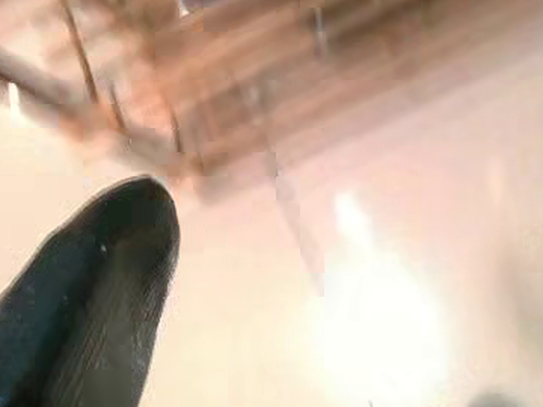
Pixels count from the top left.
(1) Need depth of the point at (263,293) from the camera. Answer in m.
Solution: 0.794 meters
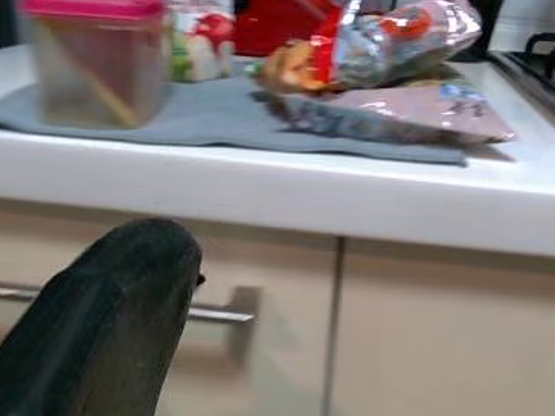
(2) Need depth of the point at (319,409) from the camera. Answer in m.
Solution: 0.388 meters
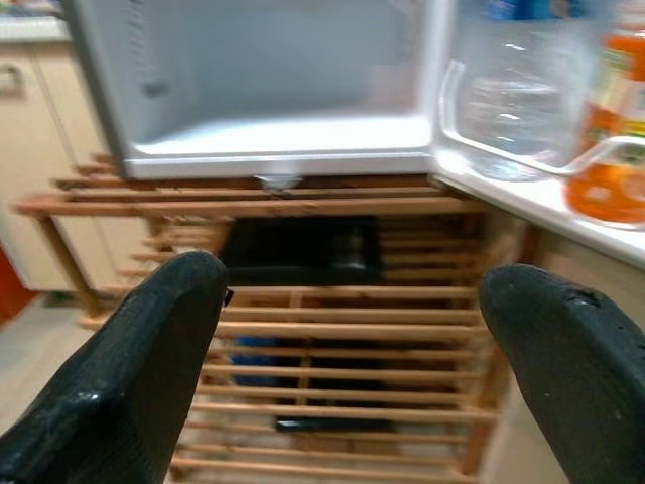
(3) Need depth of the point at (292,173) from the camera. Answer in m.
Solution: 0.490 meters
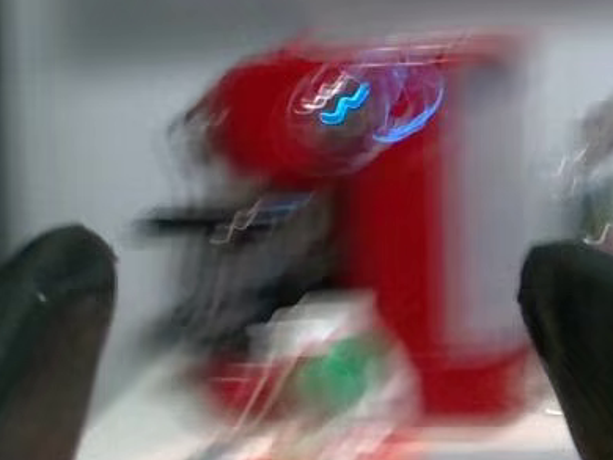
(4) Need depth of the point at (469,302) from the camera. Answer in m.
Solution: 0.481 meters
